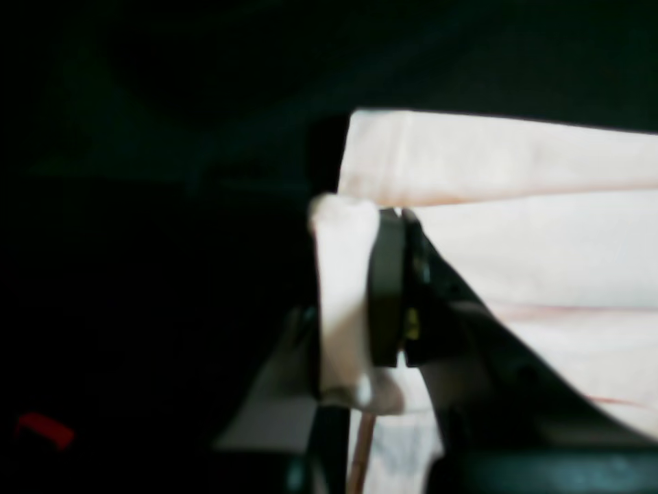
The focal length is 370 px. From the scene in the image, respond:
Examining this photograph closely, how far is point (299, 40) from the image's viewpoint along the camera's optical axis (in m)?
0.17

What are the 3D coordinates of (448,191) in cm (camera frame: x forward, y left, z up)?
(16.4, -5.5, 2.5)

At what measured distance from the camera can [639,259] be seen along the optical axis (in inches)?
5.59

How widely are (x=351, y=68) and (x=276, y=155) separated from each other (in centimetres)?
5.4

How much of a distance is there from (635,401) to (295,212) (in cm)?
17.5

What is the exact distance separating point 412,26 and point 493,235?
101 mm

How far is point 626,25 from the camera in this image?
14.3 cm

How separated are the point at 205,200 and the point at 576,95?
0.586 ft

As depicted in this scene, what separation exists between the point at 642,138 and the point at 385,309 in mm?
141

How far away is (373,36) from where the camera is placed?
0.17 meters

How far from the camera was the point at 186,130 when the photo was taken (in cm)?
19.1

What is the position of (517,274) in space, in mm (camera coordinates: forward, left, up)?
(154, -83, -12)

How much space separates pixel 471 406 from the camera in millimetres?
67

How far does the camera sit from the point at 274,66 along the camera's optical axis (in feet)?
0.59

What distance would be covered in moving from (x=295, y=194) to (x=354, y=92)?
0.06 metres

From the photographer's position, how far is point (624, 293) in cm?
14.5

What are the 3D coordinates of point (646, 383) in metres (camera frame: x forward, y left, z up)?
(0.143, -0.137, -0.059)

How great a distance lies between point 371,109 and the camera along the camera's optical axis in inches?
6.80
